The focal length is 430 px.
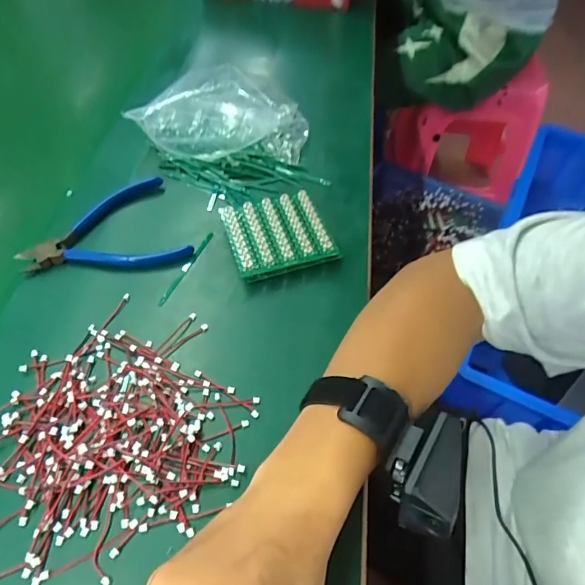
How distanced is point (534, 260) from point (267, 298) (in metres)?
0.198

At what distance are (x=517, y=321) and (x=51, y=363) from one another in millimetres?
338

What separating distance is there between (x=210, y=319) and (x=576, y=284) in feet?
0.848

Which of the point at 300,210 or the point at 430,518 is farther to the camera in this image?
the point at 300,210

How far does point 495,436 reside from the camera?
0.471 meters

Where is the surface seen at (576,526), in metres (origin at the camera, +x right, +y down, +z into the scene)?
(0.192, 0.158, 0.292)

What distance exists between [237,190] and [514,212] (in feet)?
2.711

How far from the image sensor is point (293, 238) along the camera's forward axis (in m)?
0.386

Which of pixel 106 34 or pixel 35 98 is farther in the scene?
pixel 35 98

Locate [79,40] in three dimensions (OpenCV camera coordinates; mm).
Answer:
(-458, -542, 927)

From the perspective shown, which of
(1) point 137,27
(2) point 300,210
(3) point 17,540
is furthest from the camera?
(1) point 137,27

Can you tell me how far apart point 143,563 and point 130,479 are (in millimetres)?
49

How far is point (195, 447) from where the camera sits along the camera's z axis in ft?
0.965

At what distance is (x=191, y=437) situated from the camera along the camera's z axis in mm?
290

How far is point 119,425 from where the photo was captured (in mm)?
294

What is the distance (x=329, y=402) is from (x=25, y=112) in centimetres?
117.3

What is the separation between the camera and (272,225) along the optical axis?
0.394 m

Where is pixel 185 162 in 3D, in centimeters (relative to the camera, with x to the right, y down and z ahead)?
(-11.3, -13.7, 45.7)

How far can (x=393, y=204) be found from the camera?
0.980 m

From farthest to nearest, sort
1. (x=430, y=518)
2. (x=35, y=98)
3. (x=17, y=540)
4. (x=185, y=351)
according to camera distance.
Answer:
1. (x=35, y=98)
2. (x=185, y=351)
3. (x=17, y=540)
4. (x=430, y=518)

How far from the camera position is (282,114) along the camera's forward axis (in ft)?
1.604

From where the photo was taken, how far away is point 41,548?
0.258m

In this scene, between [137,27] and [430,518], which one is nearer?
[430,518]
